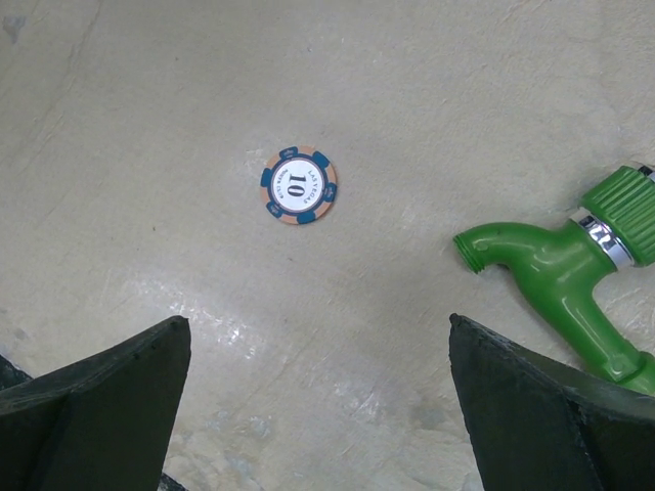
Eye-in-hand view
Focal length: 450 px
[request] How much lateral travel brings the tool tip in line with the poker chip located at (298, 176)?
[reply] 1.1 cm to the left
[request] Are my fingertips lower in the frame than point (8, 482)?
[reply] no
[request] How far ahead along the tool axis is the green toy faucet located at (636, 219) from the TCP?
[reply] 4.0 cm
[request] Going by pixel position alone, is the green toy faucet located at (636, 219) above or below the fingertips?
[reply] above
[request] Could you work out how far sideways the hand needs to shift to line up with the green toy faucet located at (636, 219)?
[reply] 12.0 cm to the right
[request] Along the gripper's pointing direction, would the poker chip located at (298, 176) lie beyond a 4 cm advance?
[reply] yes
